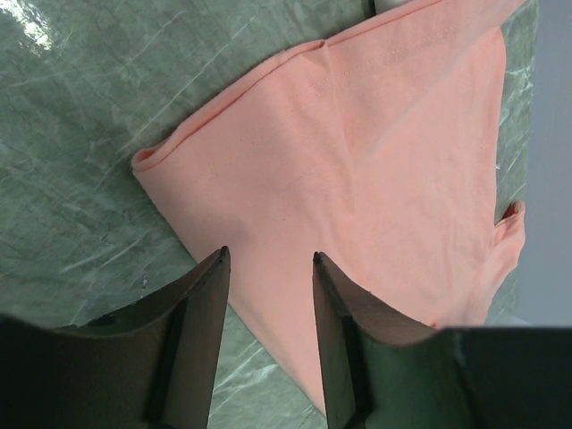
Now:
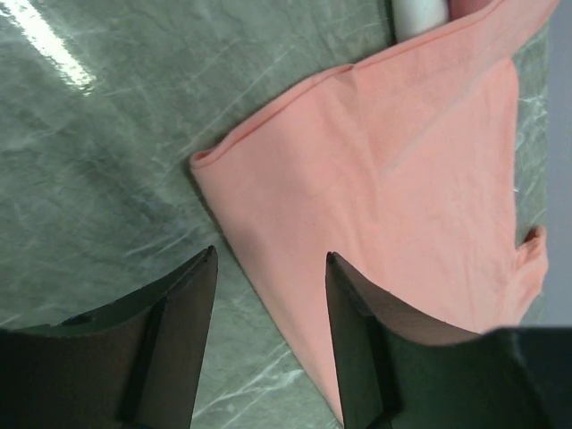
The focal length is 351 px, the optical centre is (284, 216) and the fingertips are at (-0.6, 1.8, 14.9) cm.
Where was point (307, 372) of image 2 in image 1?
[281, 366]
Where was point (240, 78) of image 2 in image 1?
[190, 59]
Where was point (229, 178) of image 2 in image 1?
[181, 179]
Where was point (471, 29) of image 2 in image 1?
out of view
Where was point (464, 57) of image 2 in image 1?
[450, 30]
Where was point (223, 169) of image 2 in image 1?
[175, 167]
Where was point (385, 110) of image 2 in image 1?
[362, 92]
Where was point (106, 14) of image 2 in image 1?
out of view
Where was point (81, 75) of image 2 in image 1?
out of view
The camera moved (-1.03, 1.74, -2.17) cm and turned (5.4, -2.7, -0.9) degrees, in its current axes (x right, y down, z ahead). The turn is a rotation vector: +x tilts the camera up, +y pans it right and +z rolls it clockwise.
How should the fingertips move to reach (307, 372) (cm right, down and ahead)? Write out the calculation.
Same point in image 1: (281, 366)
Lens distortion: small
With the camera's turn undone = (281, 366) rotated by (-5.4, 2.7, 0.9) degrees = (295, 407)
Disparity in y = 407 - 372 = 35 px
Pixels from centre = 407 - 216 = 191 px
Depth = (focal length * move down - pixels from centre * move ahead) / disparity = (351 * 1.74 - 191 * (-2.17)) / 35 = (610.74 - (-414.47)) / 35 = 1025.21 / 35 = 29.3 cm
Right of the camera = (x - centre x) * depth / focal length = (307 - 284) * 29.3 / 351 = 1.9 cm
Down from the camera = (y - centre y) * depth / focal length = (372 - 216) * 29.3 / 351 = 13.0 cm
From the fingertips = (right, down, depth) - fingertips = (1.9, 13.0, 29.3) - (-0.6, 1.8, 14.9) = (2.5, 11.2, 14.4) cm
Would the fingertips close on that exact spot? no
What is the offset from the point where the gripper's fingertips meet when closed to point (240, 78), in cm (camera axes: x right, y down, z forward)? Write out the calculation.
Same point in image 1: (190, 59)
Lens distortion: small
With the camera's turn undone = (190, 59) rotated by (-5.4, 2.7, 0.9) degrees = (213, 97)
Disparity in x = 213 - 240 = -27 px
Pixels from centre = 213 - 284 = -71 px
Depth = (focal length * move right - pixels from centre * move ahead) / disparity = (351 * (-1.03) - (-71) * (-2.17)) / (-27) = (-361.53 - 154.07) / (-27) = -515.6 / (-27) = 19.1 cm
Right of the camera = (x - centre x) * depth / focal length = (240 - 284) * 19.1 / 351 = -2.4 cm
Down from the camera = (y - centre y) * depth / focal length = (78 - 216) * 19.1 / 351 = -7.5 cm
From the fingertips = (right, down, depth) - fingertips = (-2.4, -7.5, 19.1) - (-0.6, 1.8, 14.9) = (-1.8, -9.3, 4.2) cm
Would the fingertips close on that exact spot? no
